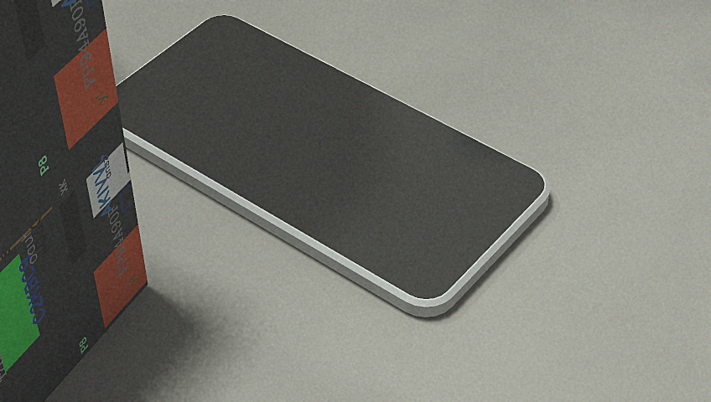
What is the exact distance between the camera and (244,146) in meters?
0.49

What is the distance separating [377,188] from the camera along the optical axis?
0.48 m

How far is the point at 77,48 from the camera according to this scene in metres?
0.37

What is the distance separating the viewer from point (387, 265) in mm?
452

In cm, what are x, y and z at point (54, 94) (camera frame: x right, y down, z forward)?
(-7.9, -2.8, 36.9)

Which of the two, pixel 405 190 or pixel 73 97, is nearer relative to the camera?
pixel 73 97

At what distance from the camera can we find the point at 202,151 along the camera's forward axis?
0.49 m

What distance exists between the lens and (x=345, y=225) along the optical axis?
0.46m

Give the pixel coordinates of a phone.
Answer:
[329,162]

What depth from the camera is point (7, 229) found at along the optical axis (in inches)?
14.69

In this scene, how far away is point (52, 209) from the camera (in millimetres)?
389

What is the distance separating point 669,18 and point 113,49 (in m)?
0.22

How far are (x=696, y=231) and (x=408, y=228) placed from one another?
0.10m

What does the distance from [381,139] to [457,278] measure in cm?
6.9

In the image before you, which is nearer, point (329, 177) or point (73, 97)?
point (73, 97)

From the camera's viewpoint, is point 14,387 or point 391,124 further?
point 391,124

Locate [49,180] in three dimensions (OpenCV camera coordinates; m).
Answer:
(-0.083, -0.006, 0.382)

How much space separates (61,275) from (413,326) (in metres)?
0.11
